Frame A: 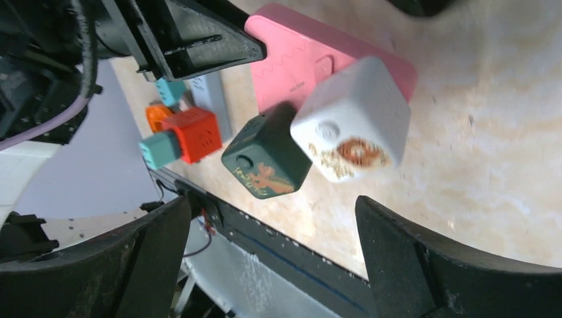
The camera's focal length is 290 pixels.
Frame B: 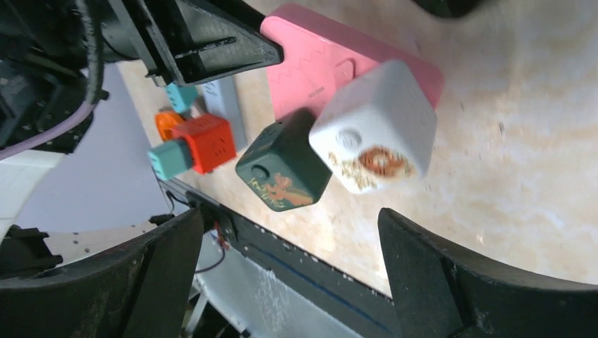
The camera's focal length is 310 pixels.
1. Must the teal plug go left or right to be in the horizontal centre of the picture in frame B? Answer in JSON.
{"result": "right"}
